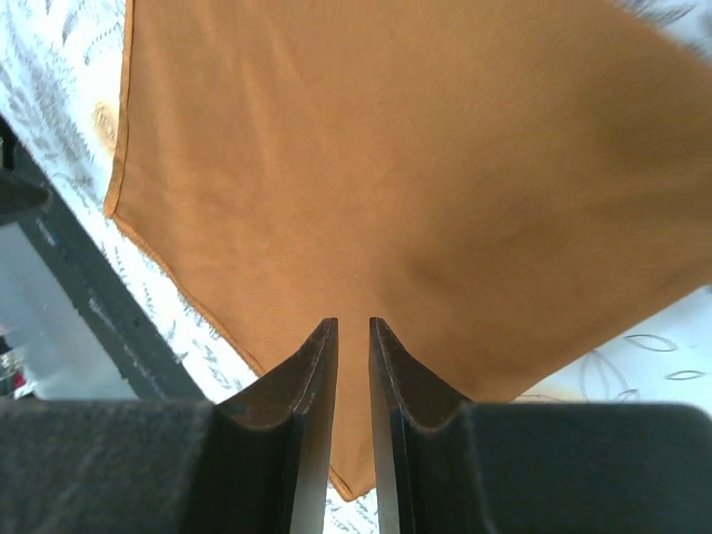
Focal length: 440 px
Query: Does the camera see pixel (215, 389) at a greater distance than pixel (210, 78)? Reply YES or NO.
Result: YES
Query: Where along the depth axis is pixel (110, 326), counting from the camera? A rough figure will do.
Result: 393 mm
Query: What is the distance between the camera and pixel (615, 78)? A rough figure will do.
Result: 112 mm
Query: What's the z-distance of pixel (630, 144) from the camera? A rough figure will do.
Result: 113 mm
Query: Please verify whether the lens is less than 100 mm from pixel (171, 56). Reply YES or NO.
Result: NO
Query: What distance is pixel (443, 19) from the camera at? A rough figure will do.
Result: 131 mm
Query: how far pixel (171, 56) from pixel (443, 19)
A rough figure will do.
Result: 137 mm
